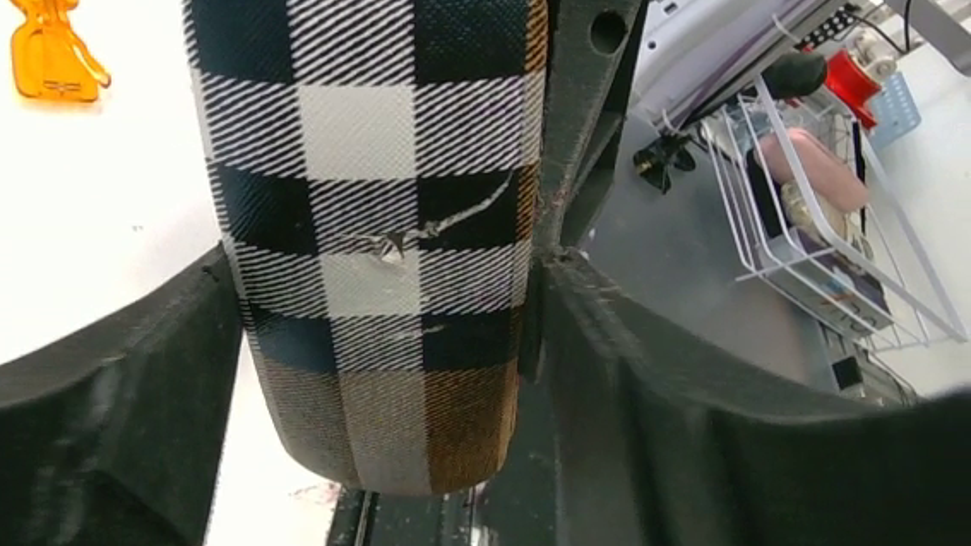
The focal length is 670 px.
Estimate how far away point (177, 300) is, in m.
0.109
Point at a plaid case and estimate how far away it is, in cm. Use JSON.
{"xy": [367, 21], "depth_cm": 10.3}
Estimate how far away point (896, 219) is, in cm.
93.7
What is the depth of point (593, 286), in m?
0.116
